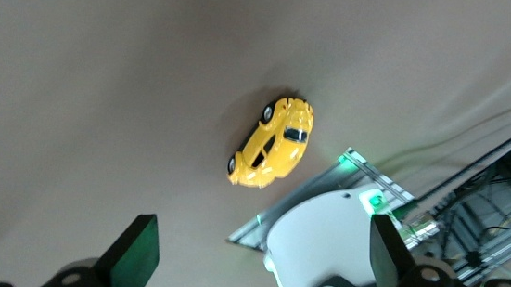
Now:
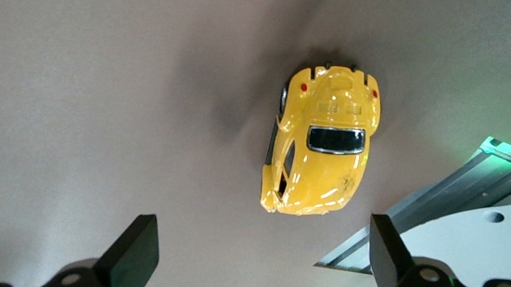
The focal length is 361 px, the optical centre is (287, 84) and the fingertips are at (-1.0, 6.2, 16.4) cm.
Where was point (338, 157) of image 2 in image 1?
[295, 144]
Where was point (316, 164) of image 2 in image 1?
[285, 147]
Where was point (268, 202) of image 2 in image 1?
[238, 173]
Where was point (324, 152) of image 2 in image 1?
[290, 141]
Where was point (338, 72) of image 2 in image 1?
[298, 102]
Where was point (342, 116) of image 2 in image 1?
[300, 123]
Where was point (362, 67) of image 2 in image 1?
[307, 101]
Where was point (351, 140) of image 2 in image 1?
[302, 136]
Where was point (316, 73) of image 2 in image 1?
[289, 101]
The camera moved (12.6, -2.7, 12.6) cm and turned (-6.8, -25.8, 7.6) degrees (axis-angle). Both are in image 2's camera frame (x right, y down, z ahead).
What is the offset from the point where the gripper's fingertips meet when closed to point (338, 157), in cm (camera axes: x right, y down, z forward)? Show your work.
In image 1: (295, 144)
Lens distortion: small
With the camera's turn undone = (295, 144) rotated by (6.8, 25.8, -7.6) degrees = (476, 91)
Shift in x = 476 - 338 = 138 px
Pixels from centre = 476 - 287 = 189 px
Depth = (focal length · move right - pixels from centre · move ahead) / shift = (361 · 12.6 - 189 · 12.6) / 138 = (4548.6 - 2381.4) / 138 = 2167.2 / 138 = 15.7 cm
Right of the camera = (x - centre x) · depth / focal length = (338 - 287) · 15.7 / 361 = 2.2 cm
Down from the camera = (y - centre y) · depth / focal length = (157 - 84) · 15.7 / 361 = 3.2 cm
Offset = (right, down, depth) - fingertips = (2.2, 3.2, 15.7) - (-1.0, 6.2, 16.4) = (3.2, -3.0, -0.7) cm
Would closing now pinch that exact spot? no
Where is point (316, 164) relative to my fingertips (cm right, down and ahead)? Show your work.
In image 1: (285, 147)
Lens distortion: small
With the camera's turn undone = (285, 147) rotated by (6.8, 25.8, -7.6) degrees = (464, 95)
Shift in x = 464 - 316 = 148 px
Pixels from centre = 464 - 287 = 177 px
Depth = (focal length · move right - pixels from centre · move ahead) / shift = (361 · 12.6 - 177 · 12.6) / 148 = (4548.6 - 2230.2) / 148 = 2318.4 / 148 = 15.7 cm
Right of the camera = (x - centre x) · depth / focal length = (316 - 287) · 15.7 / 361 = 1.3 cm
Down from the camera = (y - centre y) · depth / focal length = (164 - 84) · 15.7 / 361 = 3.5 cm
Offset = (right, down, depth) - fingertips = (1.3, 3.5, 15.7) - (-1.0, 6.2, 16.4) = (2.3, -2.7, -0.7) cm
Would closing now pinch that exact spot? no
